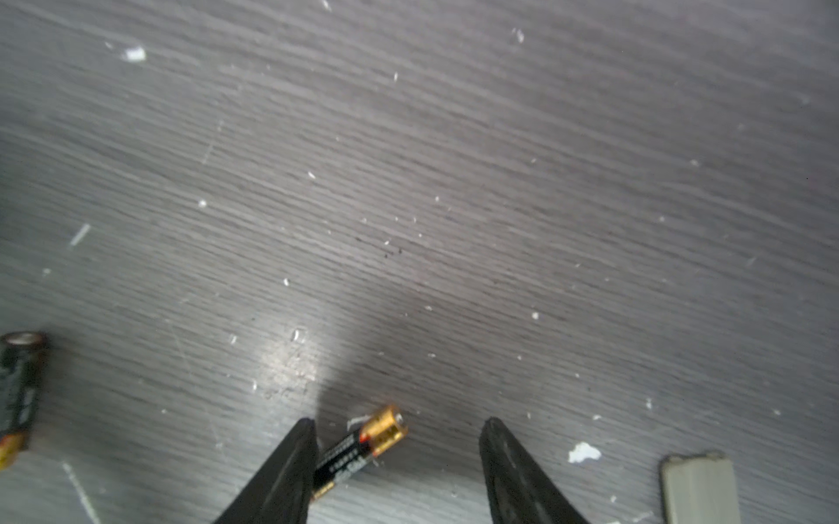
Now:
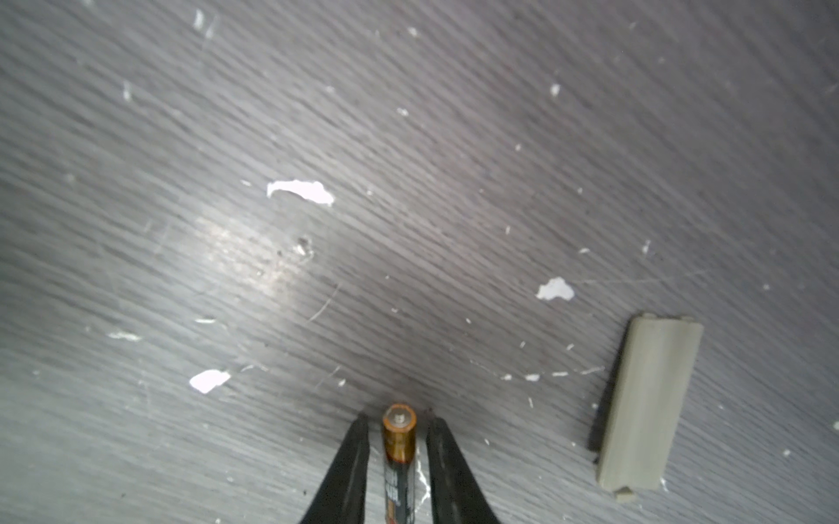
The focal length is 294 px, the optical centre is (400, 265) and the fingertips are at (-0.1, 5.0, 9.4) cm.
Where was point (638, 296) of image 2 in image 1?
[658, 443]
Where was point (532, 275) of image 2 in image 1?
[560, 445]
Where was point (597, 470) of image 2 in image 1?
out of view
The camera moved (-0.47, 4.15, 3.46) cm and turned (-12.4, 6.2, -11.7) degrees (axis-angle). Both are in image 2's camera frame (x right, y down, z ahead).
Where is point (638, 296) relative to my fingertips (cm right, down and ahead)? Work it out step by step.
Match in image 1: (658, 443)
Lens distortion: small, but non-square pixels can throw off triangulation
Estimated depth ≈ 8.9 cm
Right of the camera = (x - centre x) * depth / focal length = (638 - 400) * 8.9 / 294 = 7.2 cm
Down from the camera = (y - centre y) * depth / focal length = (296 - 265) * 8.9 / 294 = 0.9 cm
From the fingertips = (right, down, depth) - fingertips = (7.2, 0.9, 8.9) - (-0.1, 5.0, 9.4) = (7.3, -4.1, -0.5) cm
Is that point where the fingertips would close? no
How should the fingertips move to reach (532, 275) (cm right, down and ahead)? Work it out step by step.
Match in image 1: (560, 445)
Lens distortion: small, but non-square pixels can throw off triangulation
Estimated depth ≈ 8.4 cm
Right of the camera = (x - centre x) * depth / focal length = (532 - 400) * 8.4 / 294 = 3.8 cm
Down from the camera = (y - centre y) * depth / focal length = (275 - 265) * 8.4 / 294 = 0.3 cm
From the fingertips = (right, down, depth) - fingertips = (3.8, 0.3, 8.4) - (-0.1, 5.0, 9.4) = (3.9, -4.7, -1.0) cm
Is that point where the fingertips would close? no
